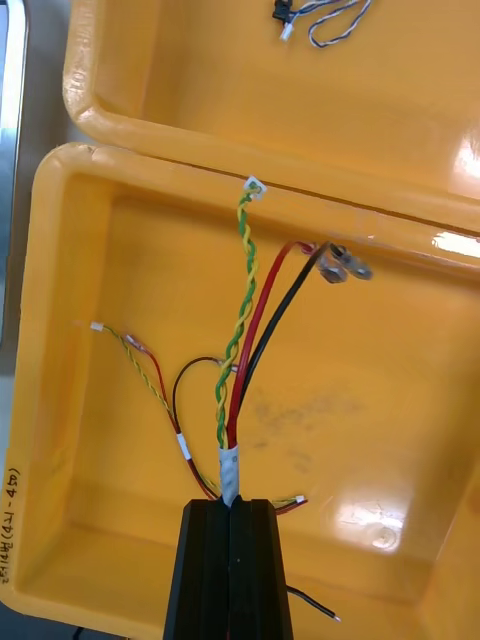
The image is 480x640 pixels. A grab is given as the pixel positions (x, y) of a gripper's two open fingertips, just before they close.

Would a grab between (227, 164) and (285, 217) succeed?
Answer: Yes

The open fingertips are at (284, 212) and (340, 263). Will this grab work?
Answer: No

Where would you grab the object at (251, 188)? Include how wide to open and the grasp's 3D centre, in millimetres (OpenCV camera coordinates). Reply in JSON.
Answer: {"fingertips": [[190, 209], [311, 189]], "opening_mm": 59, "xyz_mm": [9, -58, 190]}

